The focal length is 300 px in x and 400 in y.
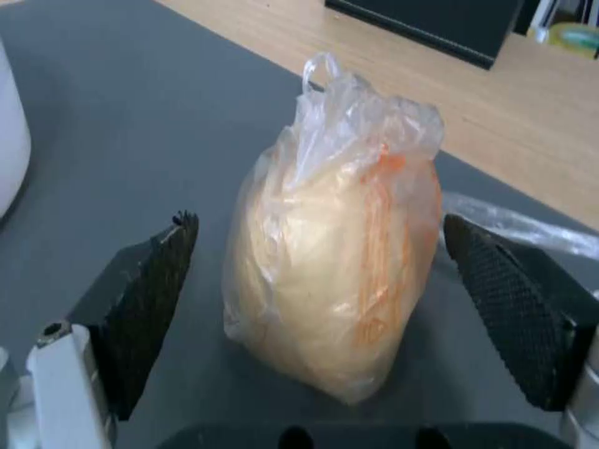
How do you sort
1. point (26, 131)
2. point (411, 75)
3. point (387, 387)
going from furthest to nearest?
point (411, 75) > point (26, 131) > point (387, 387)

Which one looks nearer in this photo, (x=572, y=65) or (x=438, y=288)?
(x=438, y=288)

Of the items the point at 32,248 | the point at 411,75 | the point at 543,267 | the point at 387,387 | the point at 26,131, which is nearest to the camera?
the point at 543,267

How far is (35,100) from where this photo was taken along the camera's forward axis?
21.5 centimetres

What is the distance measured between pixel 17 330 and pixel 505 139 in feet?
0.929

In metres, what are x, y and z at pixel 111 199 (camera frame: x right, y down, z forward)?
(-0.105, -0.010, 0.165)

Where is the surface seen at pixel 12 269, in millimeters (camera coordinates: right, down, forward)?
(-134, 16, 139)

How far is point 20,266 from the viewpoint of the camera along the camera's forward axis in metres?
0.141

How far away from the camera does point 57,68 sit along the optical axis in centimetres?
24.1

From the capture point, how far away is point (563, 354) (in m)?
0.072

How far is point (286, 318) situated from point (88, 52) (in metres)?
0.273

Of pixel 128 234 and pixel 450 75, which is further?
pixel 450 75

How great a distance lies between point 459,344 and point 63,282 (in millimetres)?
176

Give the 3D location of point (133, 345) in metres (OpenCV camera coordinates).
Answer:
(-0.045, 0.025, 0.081)

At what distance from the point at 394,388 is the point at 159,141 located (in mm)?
172

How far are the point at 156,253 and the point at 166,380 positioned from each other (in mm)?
44

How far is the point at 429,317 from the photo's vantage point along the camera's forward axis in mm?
132

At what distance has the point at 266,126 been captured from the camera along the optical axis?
0.205 metres

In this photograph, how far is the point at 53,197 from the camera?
165mm

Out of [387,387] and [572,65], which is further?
[572,65]

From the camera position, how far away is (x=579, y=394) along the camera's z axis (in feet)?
0.235

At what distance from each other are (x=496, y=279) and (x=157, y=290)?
106 millimetres

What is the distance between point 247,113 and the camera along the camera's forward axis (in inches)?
8.40
